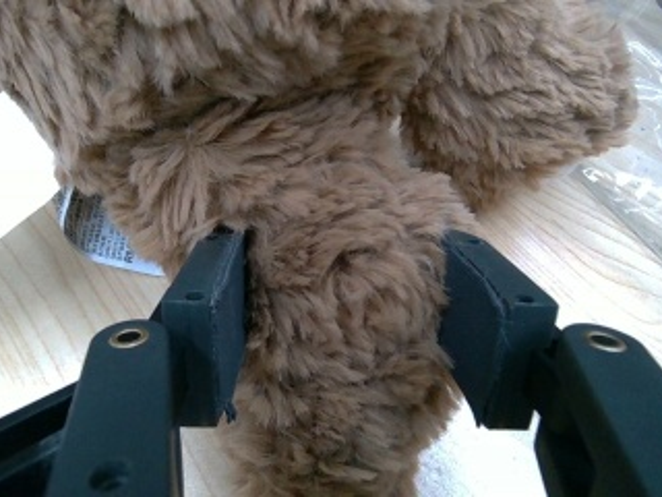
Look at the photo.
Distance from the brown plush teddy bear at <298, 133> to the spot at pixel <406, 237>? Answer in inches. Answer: 1.2 in.
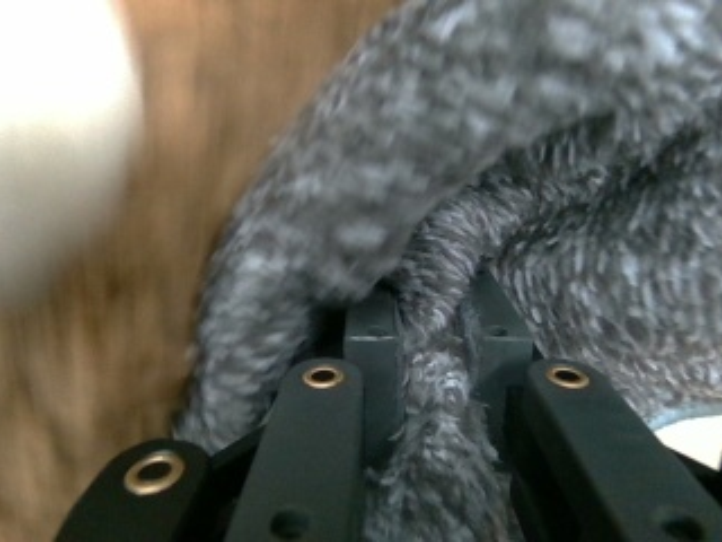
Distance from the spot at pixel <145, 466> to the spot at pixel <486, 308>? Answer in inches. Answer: 2.3 in.
